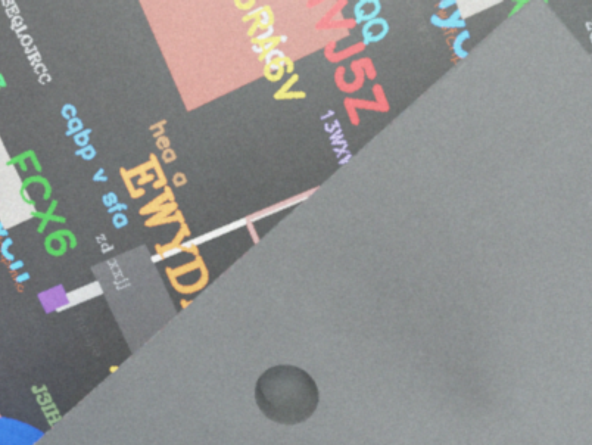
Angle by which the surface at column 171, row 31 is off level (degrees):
0
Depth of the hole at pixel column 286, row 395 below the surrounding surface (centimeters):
0.8
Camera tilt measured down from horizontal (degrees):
79
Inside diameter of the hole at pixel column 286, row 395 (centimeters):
1.7
